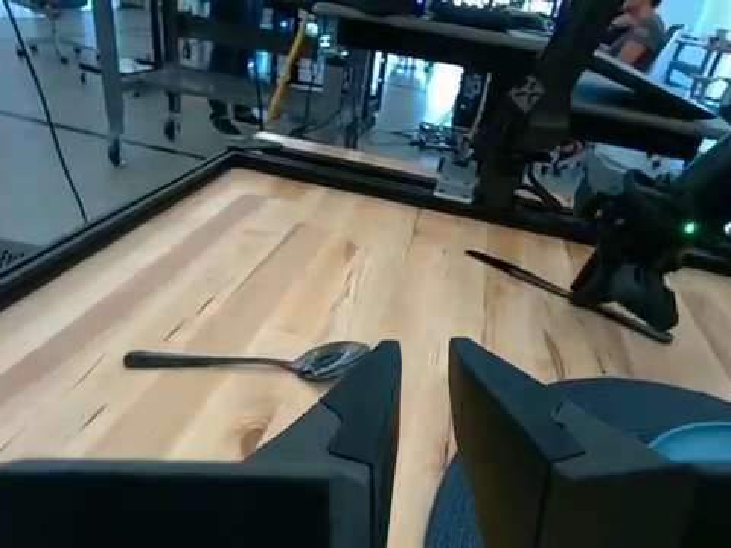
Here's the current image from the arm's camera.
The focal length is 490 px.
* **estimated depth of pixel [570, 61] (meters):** 0.527
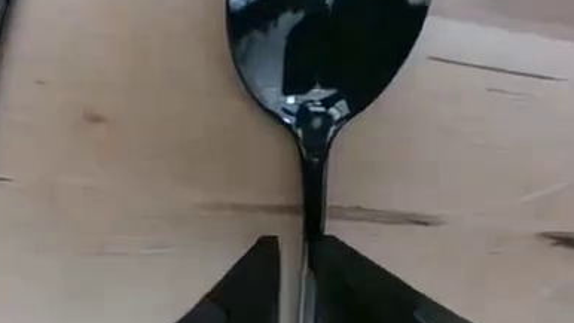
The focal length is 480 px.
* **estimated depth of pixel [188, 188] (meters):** 0.104
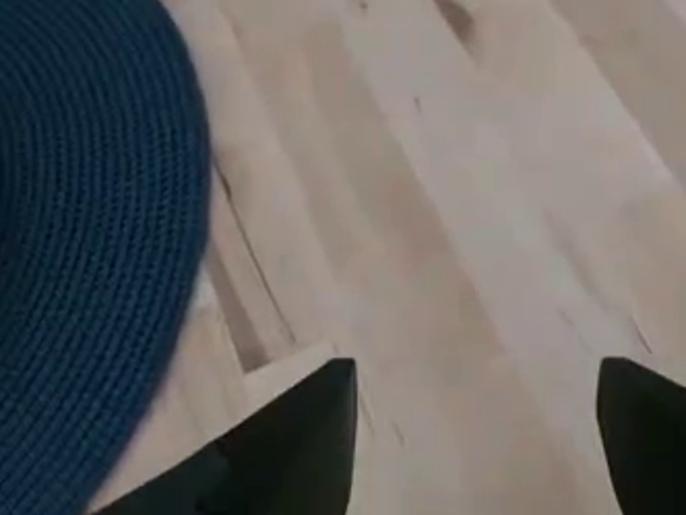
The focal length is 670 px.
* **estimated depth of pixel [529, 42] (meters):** 0.277
